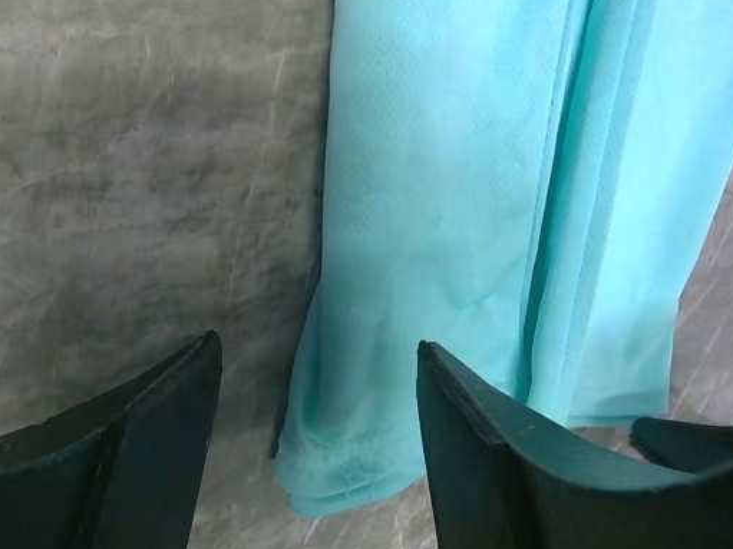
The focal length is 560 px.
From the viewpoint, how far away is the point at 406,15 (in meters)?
0.143

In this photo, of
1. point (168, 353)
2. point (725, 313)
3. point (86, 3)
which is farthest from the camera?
point (725, 313)

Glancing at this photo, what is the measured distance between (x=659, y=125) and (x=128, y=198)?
20.1 centimetres

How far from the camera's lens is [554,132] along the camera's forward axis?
0.187 meters

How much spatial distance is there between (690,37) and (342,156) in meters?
0.158

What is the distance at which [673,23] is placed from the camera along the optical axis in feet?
0.693

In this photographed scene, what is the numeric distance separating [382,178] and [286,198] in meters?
0.027

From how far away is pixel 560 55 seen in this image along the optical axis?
0.180 metres

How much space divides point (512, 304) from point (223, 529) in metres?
0.124

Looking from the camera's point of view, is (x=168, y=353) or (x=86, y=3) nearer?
(x=86, y=3)

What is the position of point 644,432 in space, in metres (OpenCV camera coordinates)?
(0.111, 0.063, 0.227)

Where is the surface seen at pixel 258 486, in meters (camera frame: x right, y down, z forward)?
(-0.034, 0.067, 0.175)

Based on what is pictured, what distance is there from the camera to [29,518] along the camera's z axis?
5.8 cm

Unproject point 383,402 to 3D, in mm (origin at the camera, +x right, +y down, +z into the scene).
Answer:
(6, 42, 186)

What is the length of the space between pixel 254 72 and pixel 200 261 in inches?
1.90

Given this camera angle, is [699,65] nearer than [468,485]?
No

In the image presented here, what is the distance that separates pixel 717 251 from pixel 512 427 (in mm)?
268

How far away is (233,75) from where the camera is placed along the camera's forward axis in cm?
13.1

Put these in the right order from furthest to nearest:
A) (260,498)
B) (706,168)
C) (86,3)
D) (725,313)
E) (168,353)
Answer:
(725,313) > (706,168) > (260,498) > (168,353) > (86,3)

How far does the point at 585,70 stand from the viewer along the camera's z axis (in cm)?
18.8

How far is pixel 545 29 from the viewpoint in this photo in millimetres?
171

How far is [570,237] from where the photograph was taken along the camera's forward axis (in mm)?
203

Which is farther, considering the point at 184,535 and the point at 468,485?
the point at 184,535
